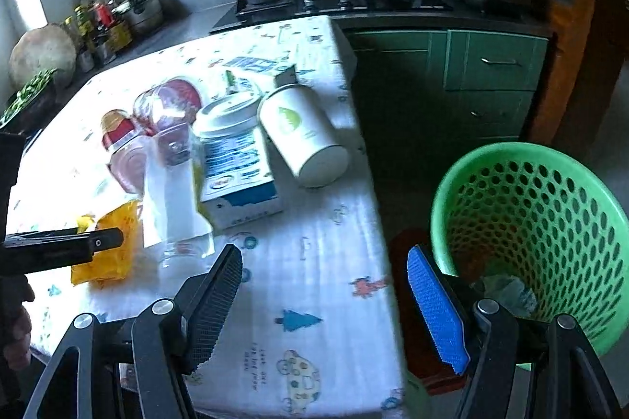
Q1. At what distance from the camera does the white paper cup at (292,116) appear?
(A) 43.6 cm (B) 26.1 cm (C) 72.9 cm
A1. B

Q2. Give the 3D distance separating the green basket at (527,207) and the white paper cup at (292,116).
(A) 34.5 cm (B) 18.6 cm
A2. A

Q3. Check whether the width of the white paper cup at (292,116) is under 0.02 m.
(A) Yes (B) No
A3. B

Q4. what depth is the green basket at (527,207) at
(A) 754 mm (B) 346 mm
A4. B

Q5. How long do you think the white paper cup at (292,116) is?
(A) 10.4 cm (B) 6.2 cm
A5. A

